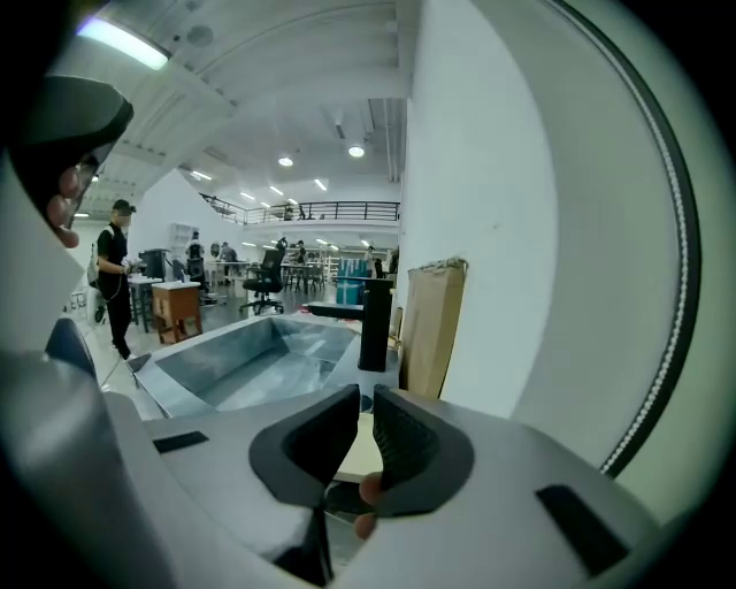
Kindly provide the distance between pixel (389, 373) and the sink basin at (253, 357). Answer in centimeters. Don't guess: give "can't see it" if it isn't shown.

45.8

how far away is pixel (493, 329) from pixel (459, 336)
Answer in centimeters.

5.1

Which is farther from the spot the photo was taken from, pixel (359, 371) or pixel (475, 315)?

pixel (359, 371)

